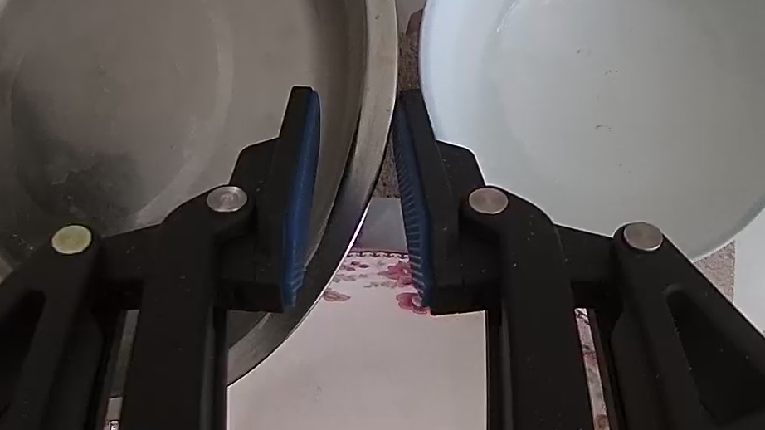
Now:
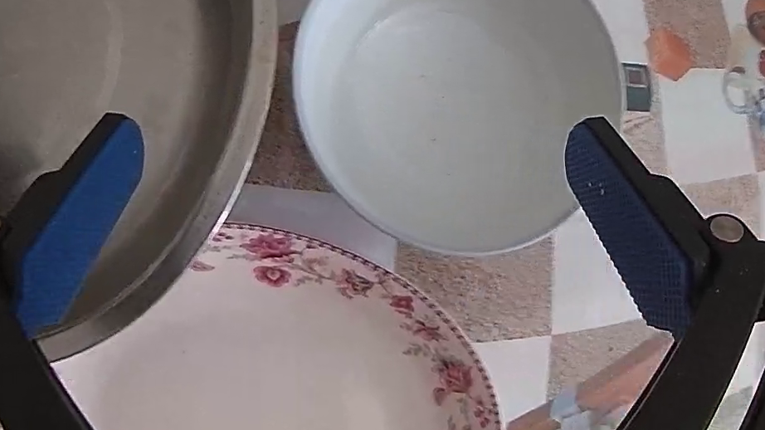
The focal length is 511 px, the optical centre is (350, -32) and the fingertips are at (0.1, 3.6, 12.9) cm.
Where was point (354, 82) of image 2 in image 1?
[500, 71]
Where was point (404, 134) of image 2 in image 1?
[564, 123]
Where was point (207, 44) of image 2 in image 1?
[324, 48]
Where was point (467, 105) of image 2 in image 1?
[634, 78]
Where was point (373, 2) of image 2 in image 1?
out of view
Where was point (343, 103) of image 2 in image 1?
[488, 99]
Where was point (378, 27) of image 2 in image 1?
[521, 1]
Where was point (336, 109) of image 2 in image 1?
[481, 108]
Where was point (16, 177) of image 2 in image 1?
[131, 213]
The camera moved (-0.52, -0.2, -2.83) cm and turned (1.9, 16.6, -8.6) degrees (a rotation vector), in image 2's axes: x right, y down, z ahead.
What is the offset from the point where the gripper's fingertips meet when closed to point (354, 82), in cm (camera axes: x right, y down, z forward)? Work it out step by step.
Match in image 1: (500, 71)
Lens distortion: too large to triangulate
Estimated depth ≈ 18.5 cm
Right of the camera = (x − centre x) × depth / focal length = (354 − 350) × 18.5 / 511 = 0.1 cm
Down from the camera = (y − centre y) × depth / focal length = (82 − (-32)) × 18.5 / 511 = 4.1 cm
Offset = (right, down, depth) − fingertips = (0.1, 4.1, 18.5) − (0.1, 3.6, 12.9) = (0.0, 0.5, 5.6) cm
If I closed now, would that point be between the fingertips? no
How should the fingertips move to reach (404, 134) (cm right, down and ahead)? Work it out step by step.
Match in image 1: (564, 123)
Lens distortion: too large to triangulate
Estimated depth ≈ 18.6 cm
Right of the camera ≈ 2.1 cm
Down from the camera ≈ 6.3 cm
Offset = (right, down, depth) − fingertips = (2.1, 6.3, 18.6) − (0.1, 3.6, 12.9) = (2.0, 2.7, 5.7) cm
If I closed now, would that point be between the fingertips? no
